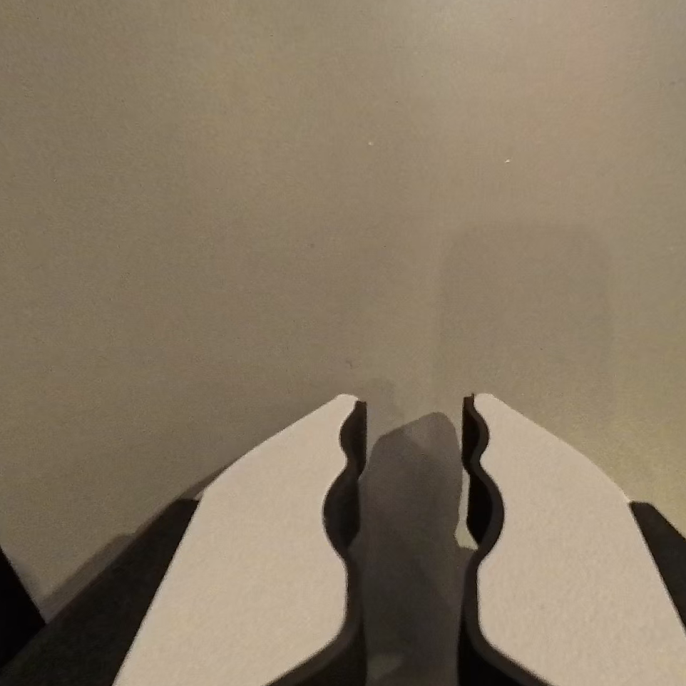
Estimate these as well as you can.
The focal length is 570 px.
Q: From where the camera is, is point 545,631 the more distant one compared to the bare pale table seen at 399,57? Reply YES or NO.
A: NO.
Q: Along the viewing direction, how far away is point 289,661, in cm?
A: About 6.3 centimetres.
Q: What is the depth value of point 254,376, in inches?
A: 6.0 inches, roughly.
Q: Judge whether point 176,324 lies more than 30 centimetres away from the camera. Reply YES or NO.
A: NO.
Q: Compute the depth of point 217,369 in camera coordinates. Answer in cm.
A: About 15.3 centimetres from the camera.
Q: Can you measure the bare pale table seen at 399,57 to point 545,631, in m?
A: Estimated: 0.179 metres.
